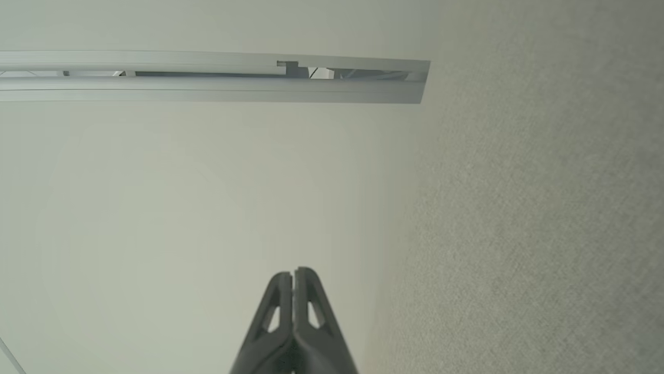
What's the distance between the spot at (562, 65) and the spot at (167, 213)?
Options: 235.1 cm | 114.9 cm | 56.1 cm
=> 56.1 cm
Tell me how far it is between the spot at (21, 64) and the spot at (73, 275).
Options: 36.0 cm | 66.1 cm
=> 36.0 cm
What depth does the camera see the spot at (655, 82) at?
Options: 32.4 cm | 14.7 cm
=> 14.7 cm
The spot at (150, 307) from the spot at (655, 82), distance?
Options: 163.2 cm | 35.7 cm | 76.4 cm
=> 76.4 cm
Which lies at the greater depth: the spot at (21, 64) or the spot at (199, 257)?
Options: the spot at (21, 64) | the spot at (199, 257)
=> the spot at (199, 257)
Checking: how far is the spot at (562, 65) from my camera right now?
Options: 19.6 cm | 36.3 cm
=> 19.6 cm
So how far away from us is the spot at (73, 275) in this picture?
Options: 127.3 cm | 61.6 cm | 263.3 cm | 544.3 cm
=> 61.6 cm
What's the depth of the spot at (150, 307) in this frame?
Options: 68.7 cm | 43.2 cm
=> 68.7 cm
